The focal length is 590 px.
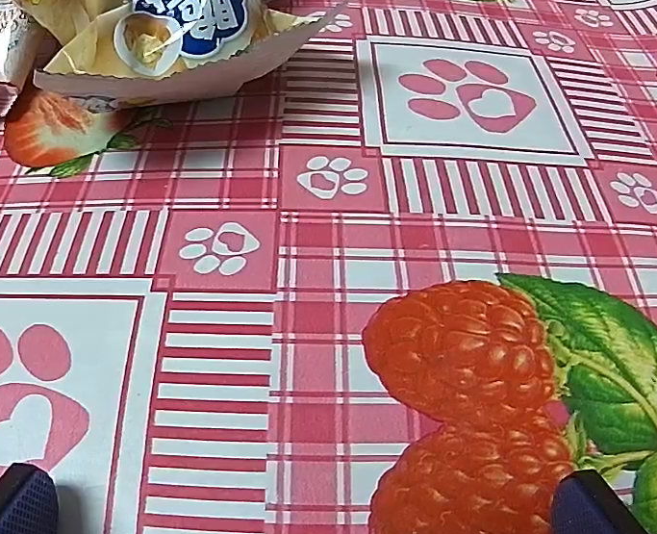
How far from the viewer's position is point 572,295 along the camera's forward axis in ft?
0.473

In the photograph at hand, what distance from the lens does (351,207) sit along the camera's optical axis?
0.161m

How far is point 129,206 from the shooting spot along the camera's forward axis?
0.158m

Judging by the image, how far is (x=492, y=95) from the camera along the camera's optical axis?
0.199 m

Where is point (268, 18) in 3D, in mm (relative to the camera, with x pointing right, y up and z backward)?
(-19, 80, -180)

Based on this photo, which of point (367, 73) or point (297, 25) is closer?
point (297, 25)

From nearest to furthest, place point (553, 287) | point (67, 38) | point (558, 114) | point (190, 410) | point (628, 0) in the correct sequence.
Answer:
point (190, 410) < point (553, 287) < point (67, 38) < point (558, 114) < point (628, 0)

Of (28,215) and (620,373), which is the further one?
(28,215)

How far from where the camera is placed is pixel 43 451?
11.2cm

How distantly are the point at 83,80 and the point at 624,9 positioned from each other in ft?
0.825

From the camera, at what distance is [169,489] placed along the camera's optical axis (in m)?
0.110

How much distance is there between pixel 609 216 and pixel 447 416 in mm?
86

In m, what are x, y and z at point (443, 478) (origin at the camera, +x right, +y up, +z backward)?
(0.024, -0.043, -0.114)

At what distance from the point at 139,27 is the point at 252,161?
0.053 m

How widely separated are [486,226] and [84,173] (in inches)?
4.62

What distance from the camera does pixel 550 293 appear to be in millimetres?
144

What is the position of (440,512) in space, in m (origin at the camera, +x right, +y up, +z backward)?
(0.023, -0.048, -0.109)

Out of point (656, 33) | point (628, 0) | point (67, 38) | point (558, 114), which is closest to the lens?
point (67, 38)

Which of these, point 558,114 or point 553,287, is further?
point 558,114

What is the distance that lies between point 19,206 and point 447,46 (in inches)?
6.48

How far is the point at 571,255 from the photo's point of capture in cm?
15.3

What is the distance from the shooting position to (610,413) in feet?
0.406

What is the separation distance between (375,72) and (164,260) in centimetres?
10.6
